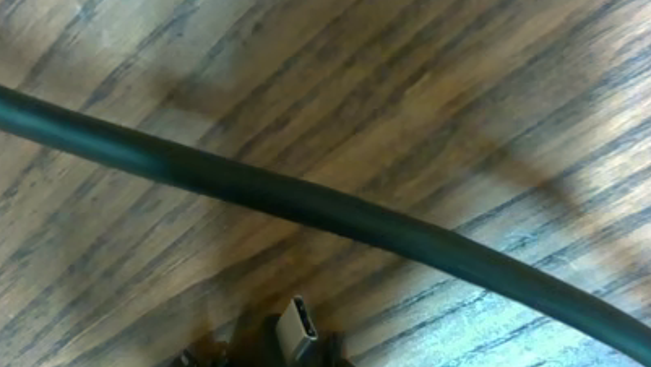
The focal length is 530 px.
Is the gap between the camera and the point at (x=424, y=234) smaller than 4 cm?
no
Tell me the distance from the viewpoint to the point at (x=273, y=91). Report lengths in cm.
8.0 cm
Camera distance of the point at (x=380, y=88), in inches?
3.1 in
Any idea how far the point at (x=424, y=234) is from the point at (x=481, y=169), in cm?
1.3 cm
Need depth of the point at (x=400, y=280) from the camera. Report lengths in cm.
9.0 cm
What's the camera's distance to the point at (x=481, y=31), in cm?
7.7 cm
